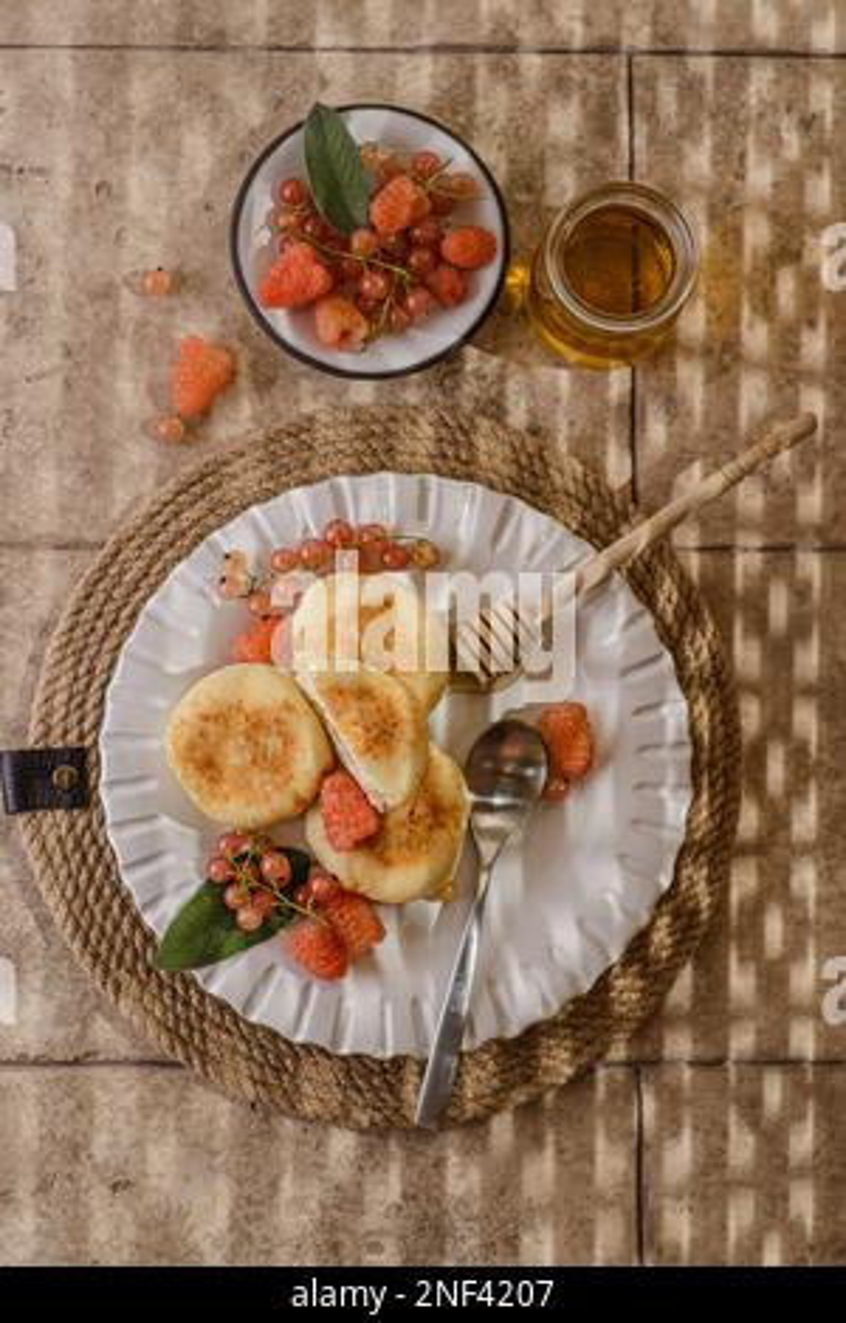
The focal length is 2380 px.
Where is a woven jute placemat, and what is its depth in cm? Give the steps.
Pixel: (97, 873)
Edges: (356, 410), (373, 1121)
Size in the image = √((373 − 356)² + (1121 − 410)²) = 711 px
Physical size ≈ 29.3 cm
Distance = focal length × physical size ÷ size in the image = 2380 × 29.3 ÷ 711 = 98.1 cm
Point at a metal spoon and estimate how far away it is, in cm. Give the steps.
Pixel: (492, 827)
Edges: (427, 1124), (517, 723)
Size in the image = √((517 − 427)² + (1124 − 723)²) = 411 px
Physical size ≈ 16.4 cm
Distance = focal length × physical size ÷ size in the image = 2380 × 16.4 ÷ 411 = 95.0 cm
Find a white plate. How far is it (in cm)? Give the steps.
Pixel: (531, 887)
Edges: (119, 667), (666, 881)
Size in the image = √((666 − 119)² + (881 − 667)²) = 587 px
Physical size ≈ 23.8 cm
Distance = focal length × physical size ÷ size in the image = 2380 × 23.8 ÷ 587 = 96.5 cm
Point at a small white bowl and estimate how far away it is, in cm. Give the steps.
Pixel: (390, 345)
Edges: (235, 204), (500, 289)
Size in the image = √((500 − 235)² + (289 − 204)²) = 278 px
Physical size ≈ 11.5 cm
Distance = focal length × physical size ÷ size in the image = 2380 × 11.5 ÷ 278 = 98.5 cm
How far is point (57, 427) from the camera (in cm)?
100.1
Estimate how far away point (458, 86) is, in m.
1.022
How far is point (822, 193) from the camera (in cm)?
103.2
